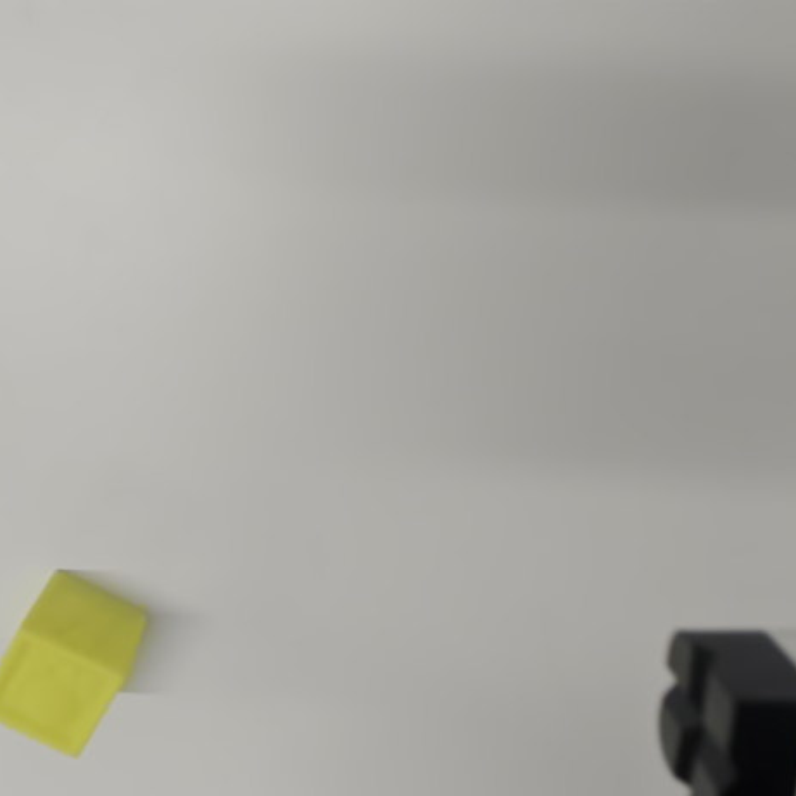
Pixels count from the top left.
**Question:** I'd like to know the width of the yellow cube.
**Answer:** Close to 57 millimeters.

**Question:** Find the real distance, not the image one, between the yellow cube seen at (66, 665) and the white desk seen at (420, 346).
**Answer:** roughly 225 millimeters

